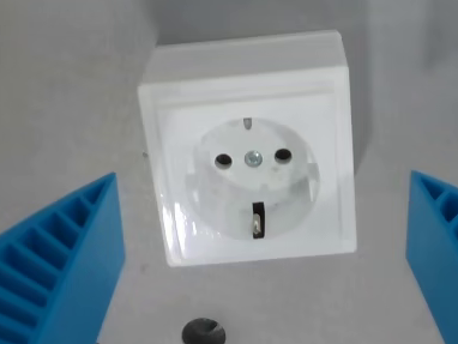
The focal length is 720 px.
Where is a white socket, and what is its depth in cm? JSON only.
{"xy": [248, 116], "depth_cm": 21.0}
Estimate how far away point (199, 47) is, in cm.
24.3
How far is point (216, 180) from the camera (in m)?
0.228
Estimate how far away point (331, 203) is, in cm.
22.0
